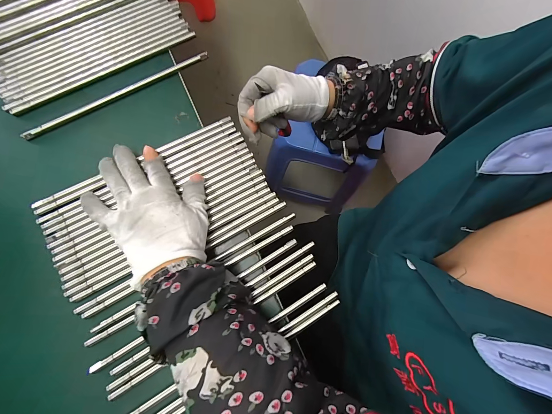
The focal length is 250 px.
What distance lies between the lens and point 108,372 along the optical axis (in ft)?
0.840

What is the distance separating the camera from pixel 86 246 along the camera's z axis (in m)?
0.279

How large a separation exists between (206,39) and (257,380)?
1.356m

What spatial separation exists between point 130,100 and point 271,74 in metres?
0.190

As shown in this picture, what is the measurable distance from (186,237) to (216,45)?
4.046ft

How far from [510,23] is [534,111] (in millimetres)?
724

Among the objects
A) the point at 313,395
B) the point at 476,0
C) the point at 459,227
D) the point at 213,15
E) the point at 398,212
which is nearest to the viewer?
the point at 459,227

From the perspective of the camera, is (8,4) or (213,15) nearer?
(8,4)

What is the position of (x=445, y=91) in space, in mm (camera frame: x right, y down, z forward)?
(186, -127, 278)

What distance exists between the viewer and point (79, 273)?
273mm

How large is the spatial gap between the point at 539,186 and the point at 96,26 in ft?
1.599

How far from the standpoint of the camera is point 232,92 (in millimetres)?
1140

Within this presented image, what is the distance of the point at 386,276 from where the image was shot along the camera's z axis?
0.769ft

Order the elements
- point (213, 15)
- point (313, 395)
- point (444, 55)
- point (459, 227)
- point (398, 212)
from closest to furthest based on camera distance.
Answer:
point (459, 227)
point (313, 395)
point (398, 212)
point (444, 55)
point (213, 15)

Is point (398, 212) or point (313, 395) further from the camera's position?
point (398, 212)

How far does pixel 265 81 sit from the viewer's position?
29.0 cm

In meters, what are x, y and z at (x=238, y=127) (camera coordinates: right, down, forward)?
(-0.046, -0.098, 0.315)

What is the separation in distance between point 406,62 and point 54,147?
45.5 cm

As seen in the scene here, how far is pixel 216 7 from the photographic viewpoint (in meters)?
1.139

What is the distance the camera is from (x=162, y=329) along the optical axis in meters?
0.199

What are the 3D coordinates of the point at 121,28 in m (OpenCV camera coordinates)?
(-0.205, -0.238, 0.337)

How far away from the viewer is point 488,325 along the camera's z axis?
0.440ft

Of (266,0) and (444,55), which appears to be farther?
(266,0)
